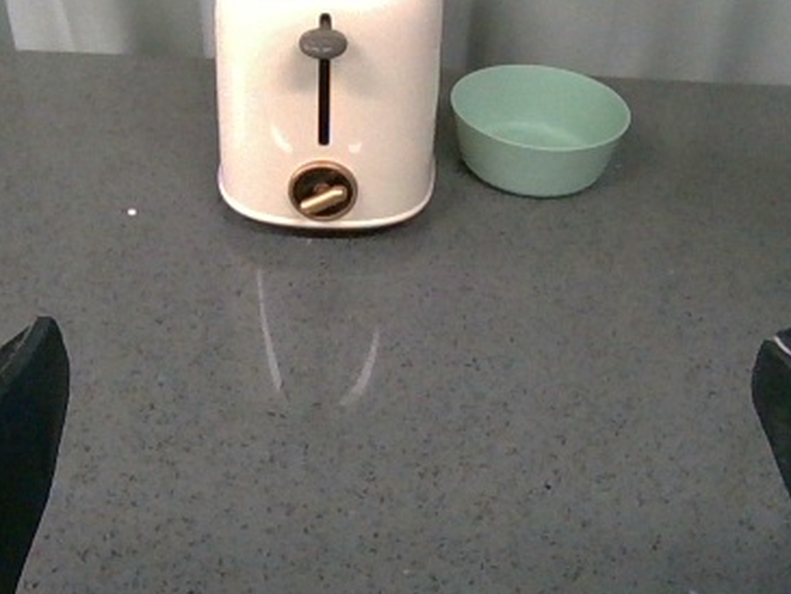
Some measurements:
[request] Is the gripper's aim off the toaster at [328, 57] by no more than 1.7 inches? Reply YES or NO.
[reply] NO.
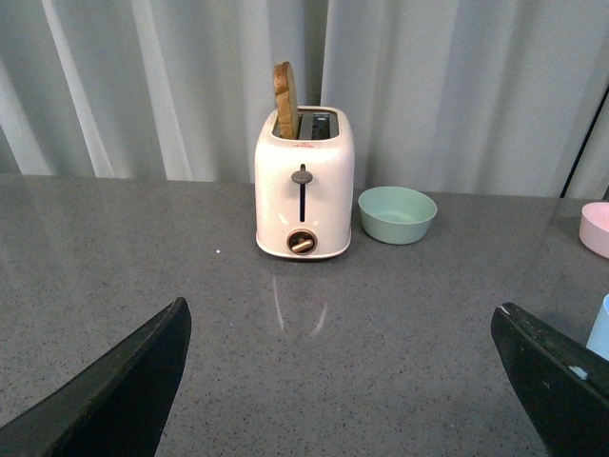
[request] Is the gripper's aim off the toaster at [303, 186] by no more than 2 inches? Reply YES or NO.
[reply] NO.
